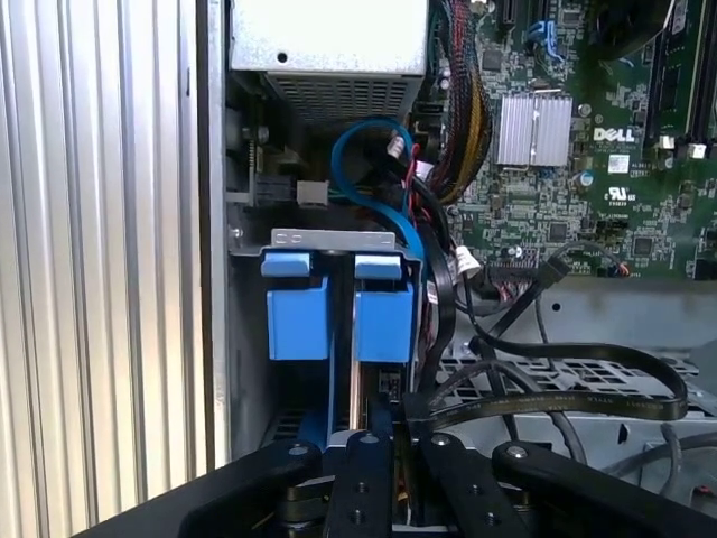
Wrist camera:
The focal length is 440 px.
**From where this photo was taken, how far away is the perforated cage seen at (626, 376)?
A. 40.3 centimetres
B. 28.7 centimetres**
B

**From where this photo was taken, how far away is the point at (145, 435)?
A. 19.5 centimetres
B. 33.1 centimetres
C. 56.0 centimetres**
B

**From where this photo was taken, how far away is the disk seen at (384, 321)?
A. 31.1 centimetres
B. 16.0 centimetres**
B

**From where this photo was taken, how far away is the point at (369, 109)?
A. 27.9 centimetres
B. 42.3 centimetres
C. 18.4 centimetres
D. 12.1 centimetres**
C

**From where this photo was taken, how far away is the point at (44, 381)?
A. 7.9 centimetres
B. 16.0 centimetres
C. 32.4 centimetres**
C

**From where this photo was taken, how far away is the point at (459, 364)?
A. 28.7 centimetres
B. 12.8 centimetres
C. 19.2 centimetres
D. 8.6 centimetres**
A

